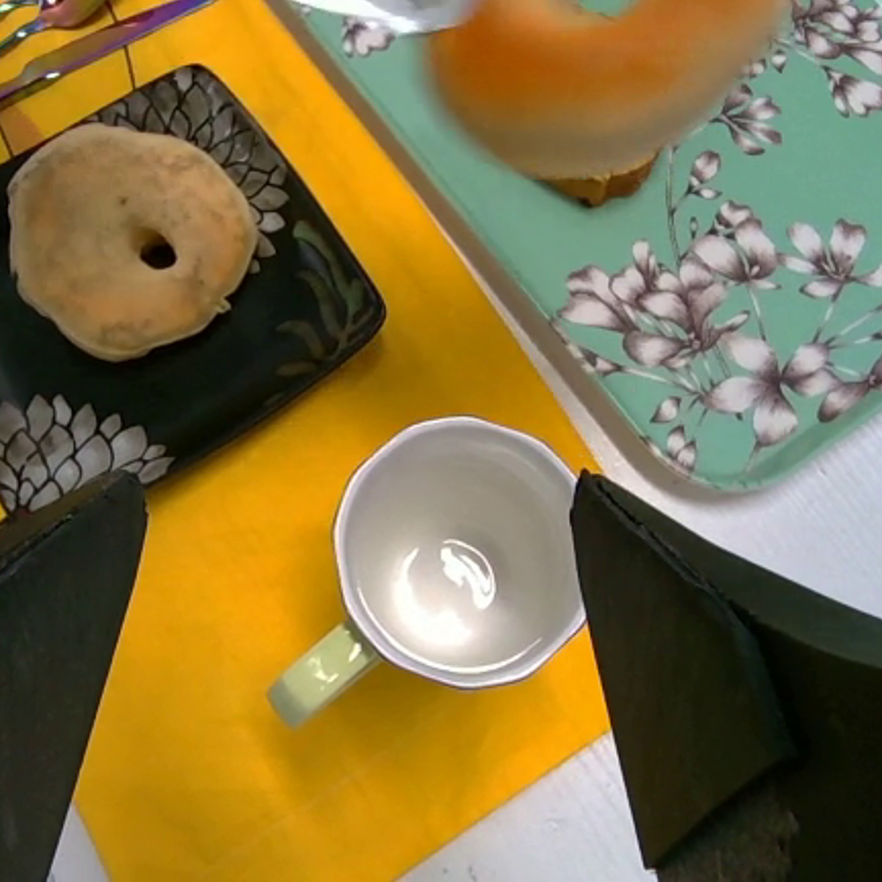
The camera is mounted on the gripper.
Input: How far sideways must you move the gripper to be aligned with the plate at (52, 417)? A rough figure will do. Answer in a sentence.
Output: The left-right offset of the plate at (52, 417) with respect to the end effector is 154 mm left.
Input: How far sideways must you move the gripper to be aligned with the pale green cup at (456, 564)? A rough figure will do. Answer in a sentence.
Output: The left-right offset of the pale green cup at (456, 564) with respect to the end effector is 34 mm right.
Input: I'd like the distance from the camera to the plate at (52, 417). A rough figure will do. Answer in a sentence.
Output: The plate at (52, 417) has a depth from the camera of 375 mm.
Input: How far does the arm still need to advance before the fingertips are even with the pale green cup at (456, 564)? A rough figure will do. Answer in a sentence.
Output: Depth-wise, along the approach, the pale green cup at (456, 564) lies in front of the fingers by 82 mm.
